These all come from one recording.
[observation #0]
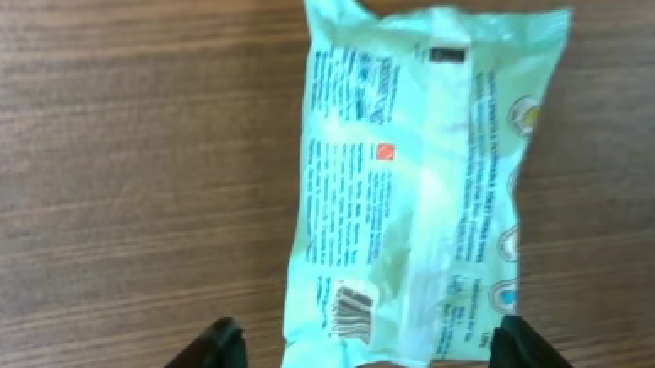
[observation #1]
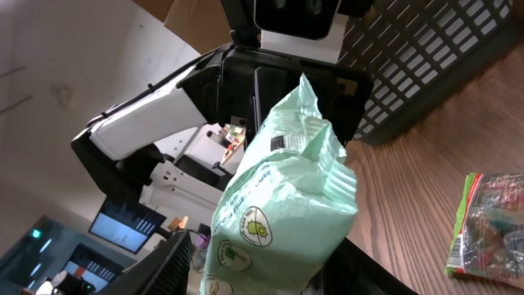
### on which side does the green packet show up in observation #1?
right

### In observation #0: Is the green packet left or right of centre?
right

